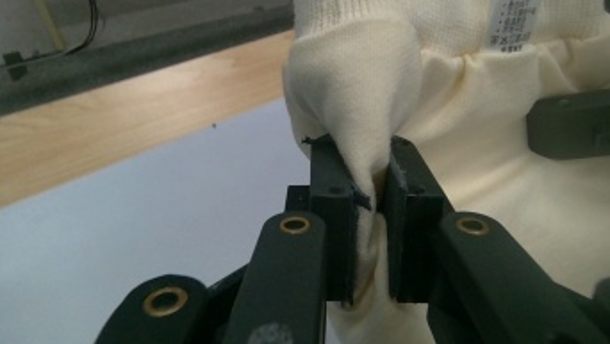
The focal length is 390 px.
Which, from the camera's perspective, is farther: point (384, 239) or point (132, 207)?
point (132, 207)

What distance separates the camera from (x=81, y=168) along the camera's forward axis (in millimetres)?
283

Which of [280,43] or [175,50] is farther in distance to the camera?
[175,50]

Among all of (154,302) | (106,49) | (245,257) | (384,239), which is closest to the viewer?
(154,302)

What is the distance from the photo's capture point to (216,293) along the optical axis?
0.069 metres

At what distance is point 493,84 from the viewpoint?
111 millimetres

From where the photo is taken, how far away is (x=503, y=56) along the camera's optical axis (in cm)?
10.8

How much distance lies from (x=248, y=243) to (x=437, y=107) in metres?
0.161

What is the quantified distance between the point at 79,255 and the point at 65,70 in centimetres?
132.5

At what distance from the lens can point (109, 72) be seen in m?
1.316

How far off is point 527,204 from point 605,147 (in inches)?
1.15

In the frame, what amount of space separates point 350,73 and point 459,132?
1.94 inches

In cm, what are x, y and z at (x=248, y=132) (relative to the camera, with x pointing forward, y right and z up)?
(29.4, -4.2, 3.0)

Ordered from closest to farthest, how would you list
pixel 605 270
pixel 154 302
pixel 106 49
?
pixel 154 302 → pixel 605 270 → pixel 106 49

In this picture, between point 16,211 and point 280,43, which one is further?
point 280,43

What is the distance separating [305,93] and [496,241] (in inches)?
2.10

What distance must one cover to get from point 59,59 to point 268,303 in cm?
157.2

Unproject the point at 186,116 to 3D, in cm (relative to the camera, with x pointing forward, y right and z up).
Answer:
(32.3, -9.8, 4.6)

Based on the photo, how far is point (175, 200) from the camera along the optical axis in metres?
0.254

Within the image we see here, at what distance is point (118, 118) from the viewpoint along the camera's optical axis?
0.315 meters

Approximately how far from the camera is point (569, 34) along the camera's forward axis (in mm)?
109

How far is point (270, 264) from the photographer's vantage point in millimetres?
64

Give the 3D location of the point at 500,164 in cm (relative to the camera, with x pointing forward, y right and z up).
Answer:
(12.9, 6.6, 0.2)
